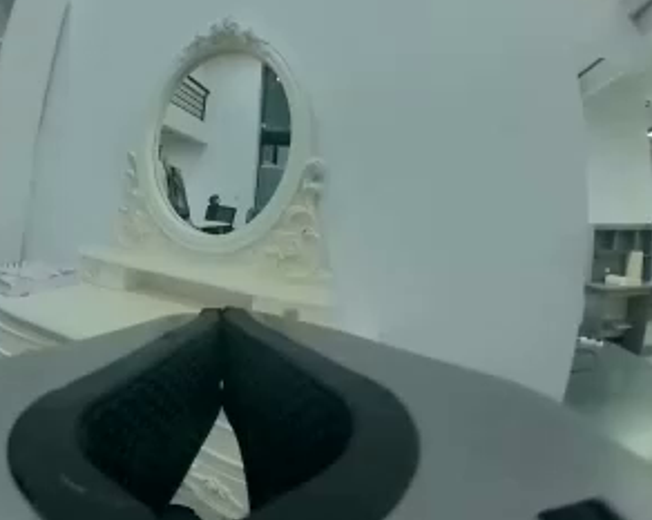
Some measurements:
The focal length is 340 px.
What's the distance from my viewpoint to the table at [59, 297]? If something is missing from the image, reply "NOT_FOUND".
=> 73.9 centimetres
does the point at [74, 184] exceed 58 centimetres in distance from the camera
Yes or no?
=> yes
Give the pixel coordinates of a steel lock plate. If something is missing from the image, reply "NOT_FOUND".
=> NOT_FOUND
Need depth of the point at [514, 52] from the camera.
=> 76.5 centimetres
